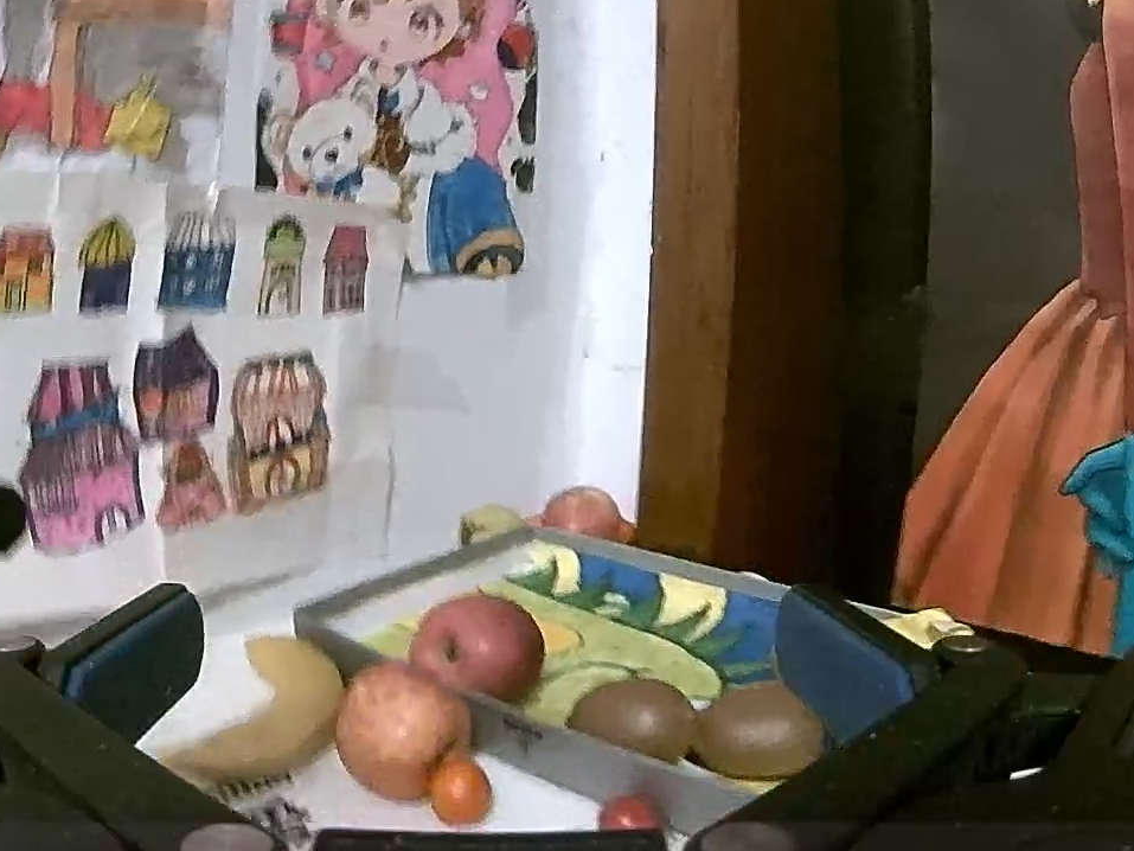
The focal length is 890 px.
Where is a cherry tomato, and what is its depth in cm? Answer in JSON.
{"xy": [462, 794], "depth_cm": 36.8}
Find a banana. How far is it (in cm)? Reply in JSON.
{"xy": [277, 741], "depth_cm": 40.1}
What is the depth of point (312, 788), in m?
0.395
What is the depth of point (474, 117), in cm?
67.2
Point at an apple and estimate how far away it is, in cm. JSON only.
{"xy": [481, 645], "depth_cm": 44.6}
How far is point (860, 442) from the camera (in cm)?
84.4
